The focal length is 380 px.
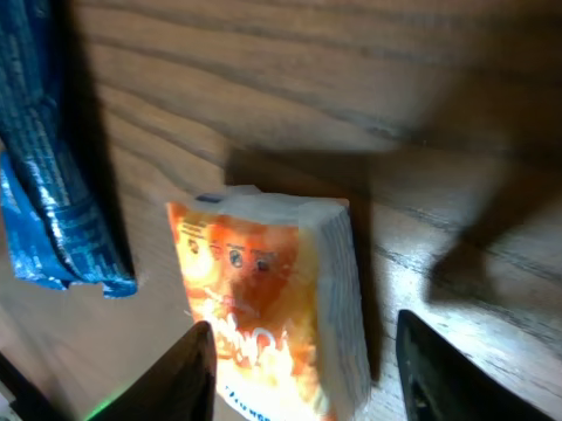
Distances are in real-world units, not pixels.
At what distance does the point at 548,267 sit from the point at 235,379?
0.088 meters

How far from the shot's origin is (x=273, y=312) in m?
0.097

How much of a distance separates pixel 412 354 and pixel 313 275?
0.092 feet

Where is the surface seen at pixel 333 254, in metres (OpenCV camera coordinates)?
(0.013, 0.011, 0.096)

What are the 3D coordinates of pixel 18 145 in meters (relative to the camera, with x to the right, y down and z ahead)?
(-0.099, -0.024, 0.145)

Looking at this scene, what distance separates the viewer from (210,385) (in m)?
0.093

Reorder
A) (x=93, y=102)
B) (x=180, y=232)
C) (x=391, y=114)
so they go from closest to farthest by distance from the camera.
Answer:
1. (x=391, y=114)
2. (x=180, y=232)
3. (x=93, y=102)

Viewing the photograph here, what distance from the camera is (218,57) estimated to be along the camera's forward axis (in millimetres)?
110

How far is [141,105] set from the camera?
0.140 meters

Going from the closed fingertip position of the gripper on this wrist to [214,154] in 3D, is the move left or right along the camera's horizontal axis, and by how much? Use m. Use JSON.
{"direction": "left", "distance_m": 0.025}

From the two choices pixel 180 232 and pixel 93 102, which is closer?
pixel 180 232

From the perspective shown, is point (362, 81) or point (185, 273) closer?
point (362, 81)

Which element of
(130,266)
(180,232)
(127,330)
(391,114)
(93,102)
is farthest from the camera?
(127,330)

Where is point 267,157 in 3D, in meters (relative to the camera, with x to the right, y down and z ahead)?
(-0.004, -0.016, 0.114)

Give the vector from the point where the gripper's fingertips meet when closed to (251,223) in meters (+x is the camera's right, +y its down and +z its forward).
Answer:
(-0.011, -0.031, 0.000)

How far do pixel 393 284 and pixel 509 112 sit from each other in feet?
0.172

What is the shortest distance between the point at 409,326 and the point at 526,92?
53mm

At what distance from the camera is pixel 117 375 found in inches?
10.68

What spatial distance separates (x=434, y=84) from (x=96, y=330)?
0.265m

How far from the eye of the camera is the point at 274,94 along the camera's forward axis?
0.340ft

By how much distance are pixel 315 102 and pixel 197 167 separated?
55 millimetres

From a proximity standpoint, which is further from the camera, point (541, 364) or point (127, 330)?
point (127, 330)

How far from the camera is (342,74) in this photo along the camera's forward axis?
0.295 feet

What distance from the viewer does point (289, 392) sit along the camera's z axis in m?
0.102

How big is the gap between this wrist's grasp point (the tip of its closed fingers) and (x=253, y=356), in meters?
0.016

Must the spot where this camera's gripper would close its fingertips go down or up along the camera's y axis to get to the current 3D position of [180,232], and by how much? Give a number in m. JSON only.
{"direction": "up", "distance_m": 0.028}

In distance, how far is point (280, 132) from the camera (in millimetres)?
107
